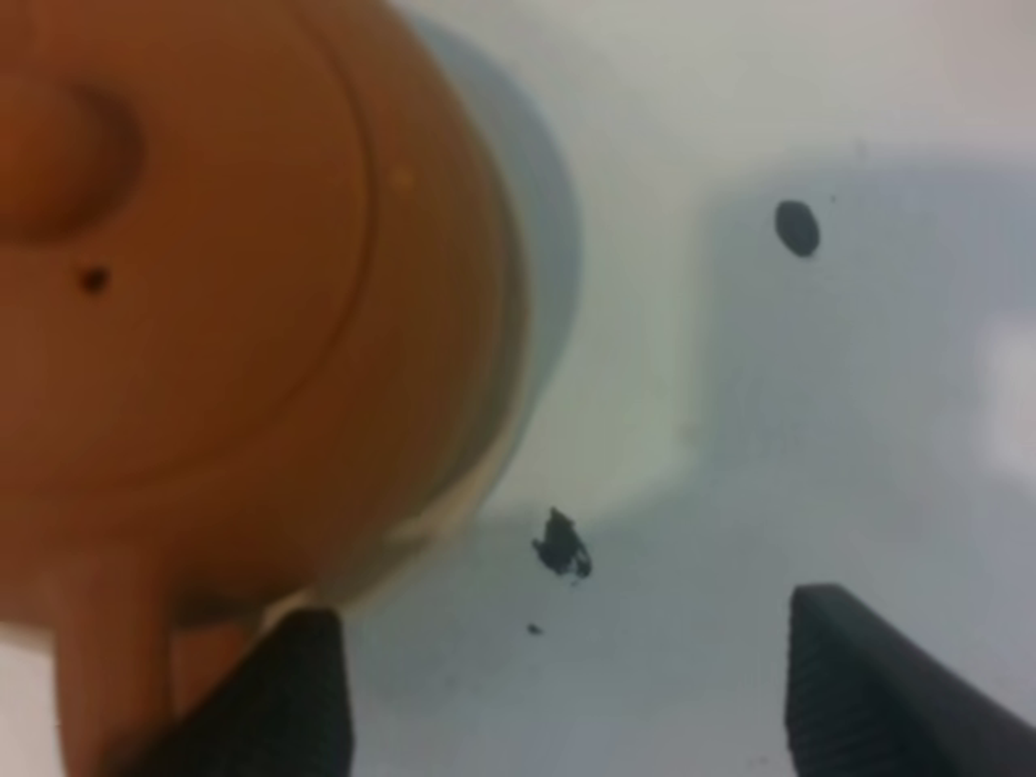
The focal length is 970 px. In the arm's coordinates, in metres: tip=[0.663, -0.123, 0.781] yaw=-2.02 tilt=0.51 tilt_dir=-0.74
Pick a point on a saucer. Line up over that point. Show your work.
Saucer: pixel (449, 512)
Where the gripper would land: (508, 609)
Gap right in the picture ~ -0.010 m
Gap up in the picture ~ 0.015 m
Picture right, in the arm's axes = (cos(yaw), sin(yaw)) = (cos(-2.02), sin(-2.02)) = (-0.434, -0.901)
Picture up, in the arm's axes = (-sin(yaw), cos(yaw)) = (0.901, -0.434)
Move = gap right * picture right + gap up * picture up = -0.010 * (-0.434, -0.901) + 0.015 * (0.901, -0.434) = (0.018, 0.003) m
New position = tip + move = (0.663, -0.123) + (0.018, 0.003) = (0.681, -0.120) m
Length of the move = sqrt(0.018**2 + 0.003**2) = 0.018 m
Lined up before moving (within 0.02 m)? 0.018 < 0.02, so yes
